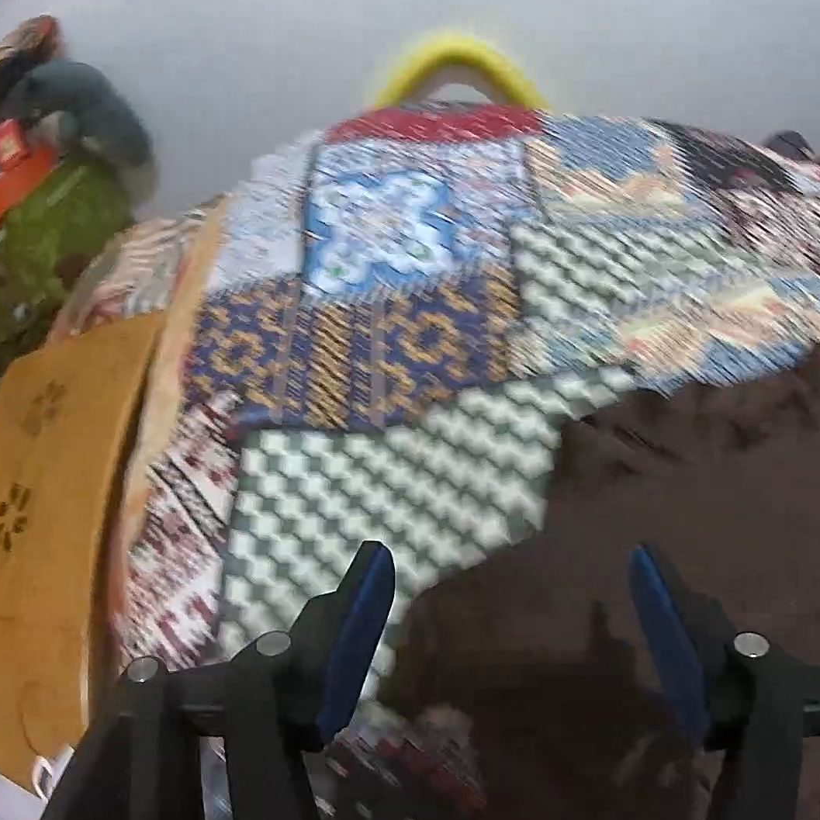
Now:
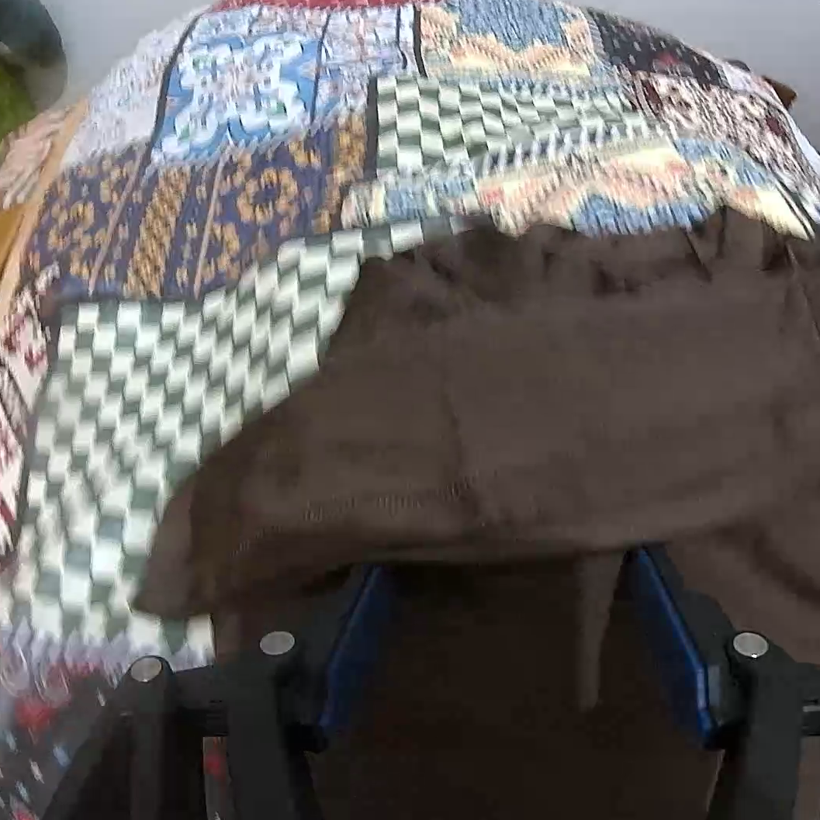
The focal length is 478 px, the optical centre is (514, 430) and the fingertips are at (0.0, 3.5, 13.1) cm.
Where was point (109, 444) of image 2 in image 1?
[314, 555]
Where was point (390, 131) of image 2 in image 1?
[532, 280]
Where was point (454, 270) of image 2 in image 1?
[633, 433]
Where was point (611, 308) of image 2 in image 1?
[748, 458]
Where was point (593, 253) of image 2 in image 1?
[729, 408]
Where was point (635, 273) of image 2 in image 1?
[761, 422]
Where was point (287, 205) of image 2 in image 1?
[452, 347]
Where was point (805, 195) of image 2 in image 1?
out of view
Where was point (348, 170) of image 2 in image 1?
[503, 318]
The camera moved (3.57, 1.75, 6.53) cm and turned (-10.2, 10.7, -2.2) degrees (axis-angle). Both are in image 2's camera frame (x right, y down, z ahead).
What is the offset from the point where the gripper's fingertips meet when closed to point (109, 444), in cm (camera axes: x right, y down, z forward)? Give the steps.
In image 1: (314, 555)
Lens distortion: too large to triangulate
Depth ≈ 17.5 cm
Right of the camera ≈ -20.3 cm
Down from the camera ≈ 0.7 cm
From the fingertips = (right, down, depth) - fingertips = (-20.3, 0.7, 17.5) - (0.0, 3.5, 13.1) = (-20.3, -2.8, 4.4) cm
Would closing now pinch that exact spot? no
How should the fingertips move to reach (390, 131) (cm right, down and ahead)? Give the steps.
In image 1: (532, 280)
Lens distortion: too large to triangulate
Depth ≈ 25.1 cm
Right of the camera ≈ -7.8 cm
Down from the camera ≈ -18.8 cm
From the fingertips = (right, down, depth) - fingertips = (-7.8, -18.8, 25.1) - (0.0, 3.5, 13.1) = (-7.8, -22.3, 12.0) cm
Would closing now pinch that exact spot? no
